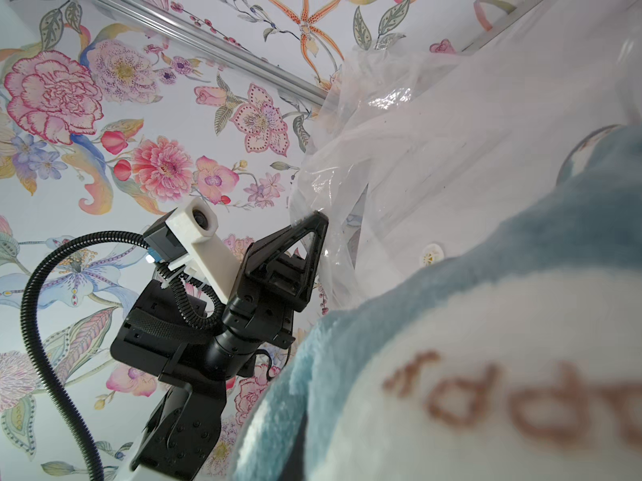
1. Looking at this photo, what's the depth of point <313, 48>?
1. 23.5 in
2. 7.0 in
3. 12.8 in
1
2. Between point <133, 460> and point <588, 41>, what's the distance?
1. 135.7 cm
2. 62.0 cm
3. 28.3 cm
2
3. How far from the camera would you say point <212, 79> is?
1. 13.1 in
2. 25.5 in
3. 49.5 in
2
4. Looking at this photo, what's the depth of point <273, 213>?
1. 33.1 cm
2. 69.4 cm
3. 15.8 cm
2
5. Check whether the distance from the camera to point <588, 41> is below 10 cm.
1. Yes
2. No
2
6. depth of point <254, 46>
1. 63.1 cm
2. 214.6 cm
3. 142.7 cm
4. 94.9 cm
1
